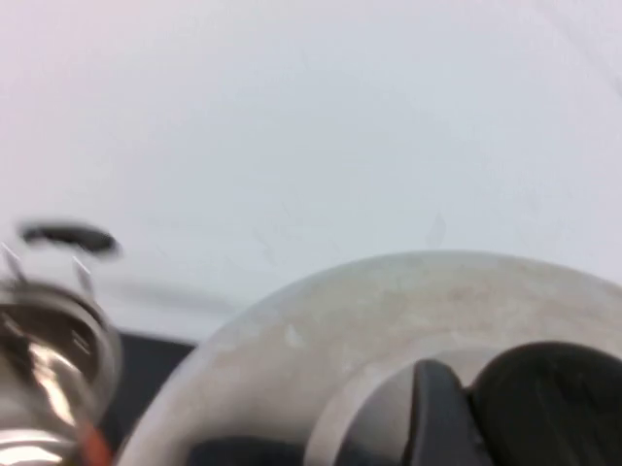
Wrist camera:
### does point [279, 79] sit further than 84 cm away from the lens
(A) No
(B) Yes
(A) No

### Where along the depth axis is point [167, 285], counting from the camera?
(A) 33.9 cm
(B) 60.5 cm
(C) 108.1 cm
(B) 60.5 cm

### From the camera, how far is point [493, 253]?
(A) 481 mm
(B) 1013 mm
(A) 481 mm

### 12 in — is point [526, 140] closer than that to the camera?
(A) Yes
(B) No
(B) No

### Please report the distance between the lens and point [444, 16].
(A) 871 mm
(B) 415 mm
(B) 415 mm

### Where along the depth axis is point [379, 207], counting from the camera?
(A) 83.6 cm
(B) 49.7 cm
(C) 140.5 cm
(B) 49.7 cm

